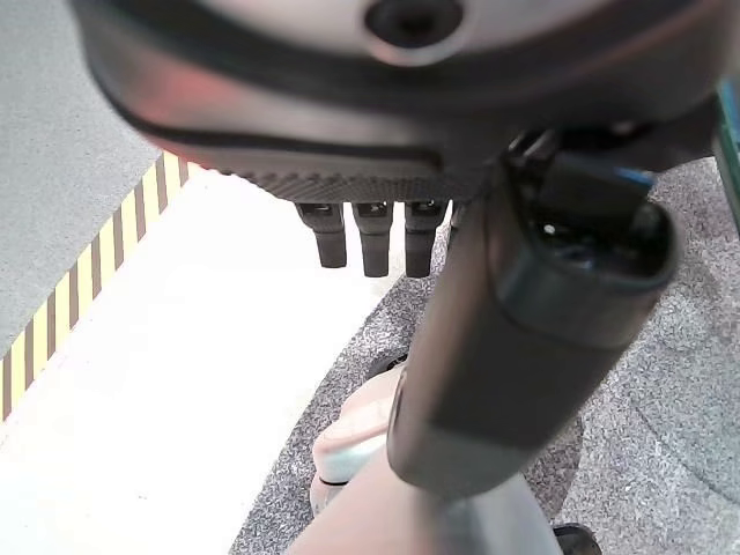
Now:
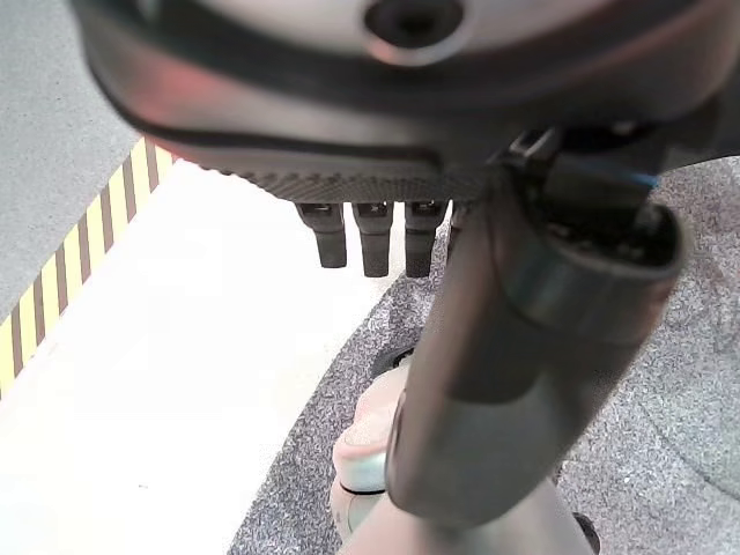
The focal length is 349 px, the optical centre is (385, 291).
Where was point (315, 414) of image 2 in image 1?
[311, 423]
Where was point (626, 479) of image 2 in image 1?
[626, 487]
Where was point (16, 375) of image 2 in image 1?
[26, 388]
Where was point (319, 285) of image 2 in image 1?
[316, 295]
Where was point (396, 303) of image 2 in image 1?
[390, 312]
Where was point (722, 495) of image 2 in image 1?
[728, 504]
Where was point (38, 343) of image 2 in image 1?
[49, 357]
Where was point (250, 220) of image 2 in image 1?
[251, 236]
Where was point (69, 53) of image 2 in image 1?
[89, 89]
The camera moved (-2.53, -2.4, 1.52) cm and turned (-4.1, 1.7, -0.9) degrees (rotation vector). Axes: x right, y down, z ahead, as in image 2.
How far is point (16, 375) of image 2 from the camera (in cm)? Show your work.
Same point in image 1: (26, 388)
Lens distortion: small
Without the rotation = (26, 388) rotated by (4.1, -1.7, 0.9) degrees = (9, 358)
Parallax in y = 358 - 375 = -17 px
Pixels from centre = 358 - 291 = 67 px
Depth = (focal length * move down - pixels from centre * move ahead) / parallax = (349 * (-2.4) - 67 * 1.52) / (-17) = (-837.6 - 101.84) / (-17) = -939.44 / (-17) = 55.3 cm
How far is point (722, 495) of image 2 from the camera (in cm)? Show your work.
Same point in image 1: (728, 504)
Lens distortion: small
Without the rotation = (728, 504) rotated by (4.1, -1.7, 0.9) degrees = (693, 471)
Parallax in x = 693 - 722 = -29 px
Pixels from centre = 693 - 385 = 308 px
Depth = (focal length * move right - pixels from centre * move ahead) / parallax = (349 * (-2.53) - 308 * 1.52) / (-29) = (-882.97 - 468.16) / (-29) = -1351.13 / (-29) = 46.6 cm
